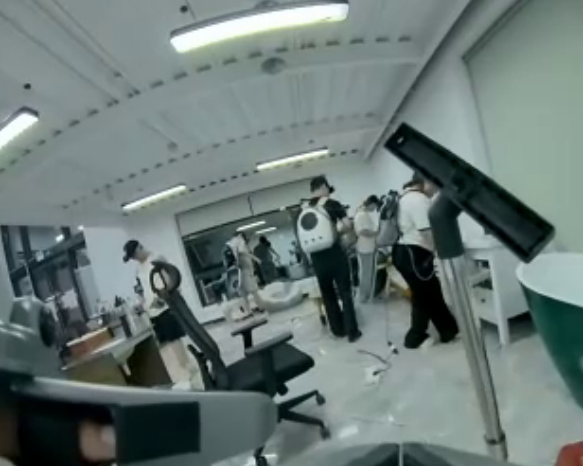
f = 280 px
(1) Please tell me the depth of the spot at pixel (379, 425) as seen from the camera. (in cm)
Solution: 123 cm
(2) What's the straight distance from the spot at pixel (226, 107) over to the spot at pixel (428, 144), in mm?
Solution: 3603 mm
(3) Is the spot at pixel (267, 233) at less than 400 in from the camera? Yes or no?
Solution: yes
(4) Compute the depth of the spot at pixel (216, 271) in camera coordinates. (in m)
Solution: 5.44 m
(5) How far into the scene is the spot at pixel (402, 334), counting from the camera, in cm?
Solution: 235 cm
